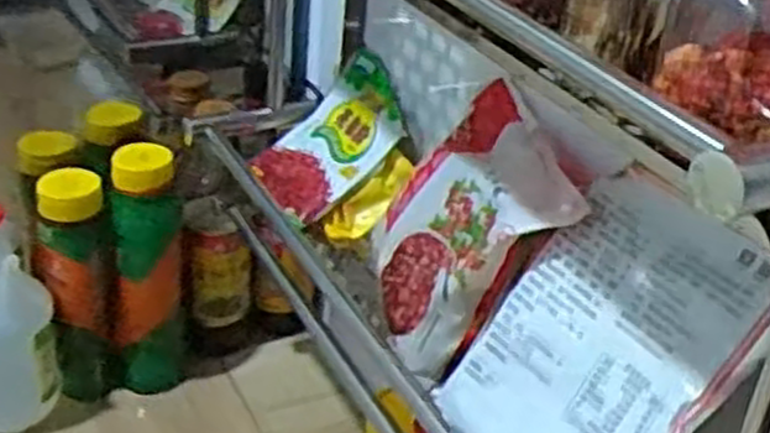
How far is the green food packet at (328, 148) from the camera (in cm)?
83.0
